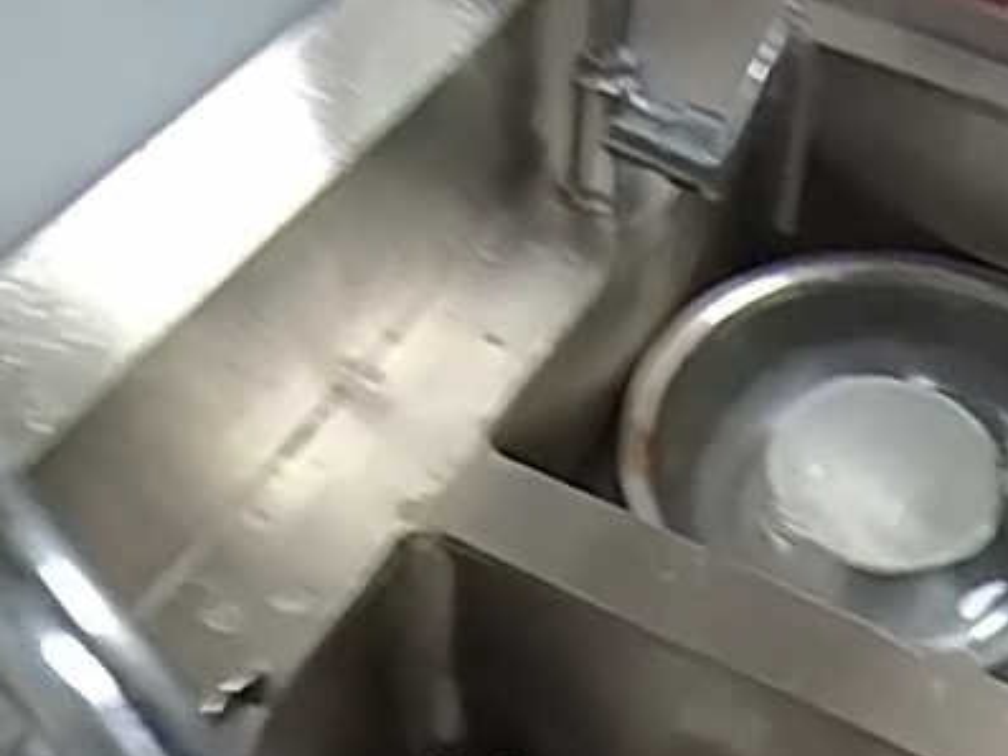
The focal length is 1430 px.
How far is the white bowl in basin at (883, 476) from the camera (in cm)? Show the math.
Endpoints: (763, 471), (1001, 471)
True size ≈ 14.9 cm
Size in pixels = 1001 - 763 = 238 px
Distance from the camera = focal length · true size / size in pixels = 1430 · 14.9 / 238 = 89.5 cm
